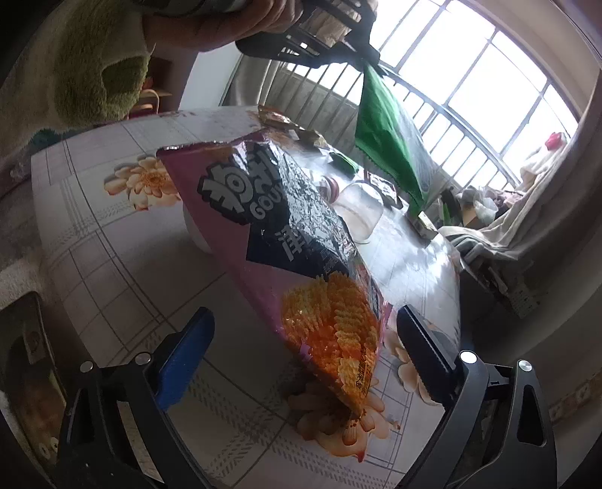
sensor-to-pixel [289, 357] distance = 14.0 cm.
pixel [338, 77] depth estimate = 166.9 cm.
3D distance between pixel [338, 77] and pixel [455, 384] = 227.6 cm.
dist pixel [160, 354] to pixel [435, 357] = 10.2 cm.
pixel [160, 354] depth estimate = 6.5 cm.
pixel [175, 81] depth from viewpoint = 71.0 cm.
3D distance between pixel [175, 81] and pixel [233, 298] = 110.3 cm.
